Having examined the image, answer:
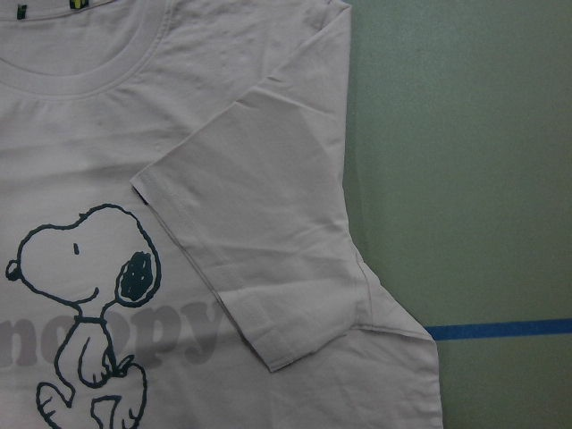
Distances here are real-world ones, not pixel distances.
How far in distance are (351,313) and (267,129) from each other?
0.14 metres

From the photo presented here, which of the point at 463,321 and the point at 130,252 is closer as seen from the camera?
the point at 463,321

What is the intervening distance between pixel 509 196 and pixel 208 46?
241mm

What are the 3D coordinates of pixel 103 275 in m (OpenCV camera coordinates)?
(-0.135, 0.046, 0.303)

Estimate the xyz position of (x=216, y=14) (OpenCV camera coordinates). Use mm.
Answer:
(-53, -149, 310)

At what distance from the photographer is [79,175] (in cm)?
31.1

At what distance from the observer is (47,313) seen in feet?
1.00

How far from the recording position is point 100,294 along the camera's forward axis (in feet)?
0.99

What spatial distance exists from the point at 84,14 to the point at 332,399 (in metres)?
0.34

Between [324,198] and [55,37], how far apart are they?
0.24 meters

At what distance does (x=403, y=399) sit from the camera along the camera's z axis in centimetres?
27.9

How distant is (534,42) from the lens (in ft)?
0.95

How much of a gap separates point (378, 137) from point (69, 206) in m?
0.23

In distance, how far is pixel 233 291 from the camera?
0.29 metres

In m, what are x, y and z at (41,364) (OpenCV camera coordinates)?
(-0.180, 0.111, 0.301)

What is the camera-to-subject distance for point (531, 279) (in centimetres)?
27.8

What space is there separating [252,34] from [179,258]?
0.17 m

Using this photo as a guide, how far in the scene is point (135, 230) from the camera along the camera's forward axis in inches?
11.95

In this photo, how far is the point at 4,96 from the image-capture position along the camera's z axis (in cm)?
32.1

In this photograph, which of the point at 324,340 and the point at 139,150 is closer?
the point at 324,340

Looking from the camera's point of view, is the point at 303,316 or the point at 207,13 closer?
the point at 303,316
